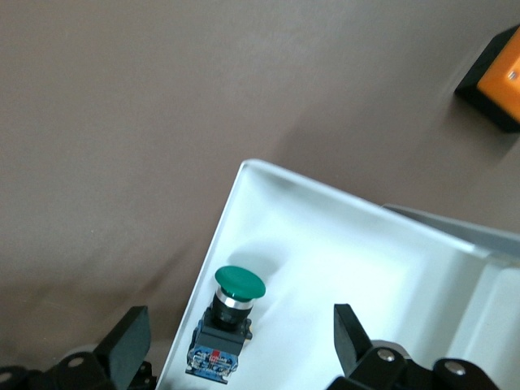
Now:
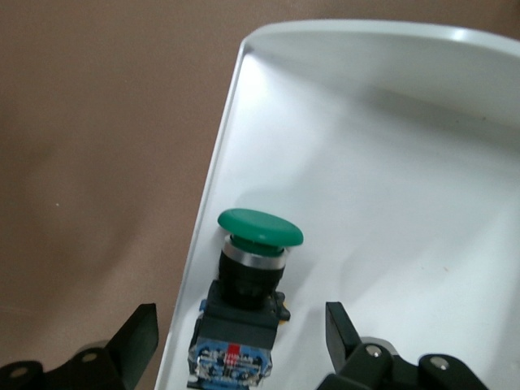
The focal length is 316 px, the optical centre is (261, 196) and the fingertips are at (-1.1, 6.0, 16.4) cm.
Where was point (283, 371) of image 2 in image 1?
[245, 368]
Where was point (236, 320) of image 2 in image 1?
[219, 336]
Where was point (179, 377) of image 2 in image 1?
[180, 366]
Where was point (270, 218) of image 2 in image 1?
[247, 276]
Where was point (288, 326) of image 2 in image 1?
[250, 342]
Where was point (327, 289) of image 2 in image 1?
[279, 317]
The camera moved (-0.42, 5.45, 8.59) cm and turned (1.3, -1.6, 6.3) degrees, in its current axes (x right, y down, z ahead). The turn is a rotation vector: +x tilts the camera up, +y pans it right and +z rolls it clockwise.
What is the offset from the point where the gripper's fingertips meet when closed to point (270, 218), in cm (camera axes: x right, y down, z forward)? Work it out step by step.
Match in image 1: (247, 276)
Lens distortion: small
With the camera's turn undone = (247, 276) rotated by (-1.3, 1.6, -6.3) degrees = (265, 284)
Shift in y = 284 - 218 = 66 px
Pixels from centre = 284 - 196 = 88 px
Depth = (focal length * move down - pixels from centre * move ahead) / shift = (316 * 5.45 - 88 * 8.59) / 66 = (1722.2 - 755.92) / 66 = 966.28 / 66 = 14.6 cm
Right of the camera = (x - centre x) * depth / focal length = (270 - 261) * 14.6 / 316 = 0.4 cm
Down from the camera = (y - centre y) * depth / focal length = (218 - 196) * 14.6 / 316 = 1.0 cm
From the fingertips = (right, down, depth) - fingertips = (0.4, 1.0, 14.6) - (-1.1, 6.0, 16.4) = (1.5, -5.0, -1.8) cm
Between the fingers? no
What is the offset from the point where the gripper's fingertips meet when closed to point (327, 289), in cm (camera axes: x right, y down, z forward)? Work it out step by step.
Match in image 1: (279, 317)
Lens distortion: small
With the camera's turn undone = (279, 317) rotated by (-1.3, 1.6, -6.3) degrees = (302, 322)
Shift in y = 322 - 289 = 33 px
Pixels from centre = 322 - 196 = 126 px
Depth = (focal length * move down - pixels from centre * move ahead) / shift = (316 * 5.45 - 126 * 8.59) / 33 = (1722.2 - 1082.34) / 33 = 639.86 / 33 = 19.4 cm
Right of the camera = (x - centre x) * depth / focal length = (327 - 261) * 19.4 / 316 = 4.1 cm
Down from the camera = (y - centre y) * depth / focal length = (289 - 196) * 19.4 / 316 = 5.7 cm
From the fingertips = (right, down, depth) - fingertips = (4.1, 5.7, 19.4) - (-1.1, 6.0, 16.4) = (5.2, -0.3, 3.0) cm
Between the fingers? no
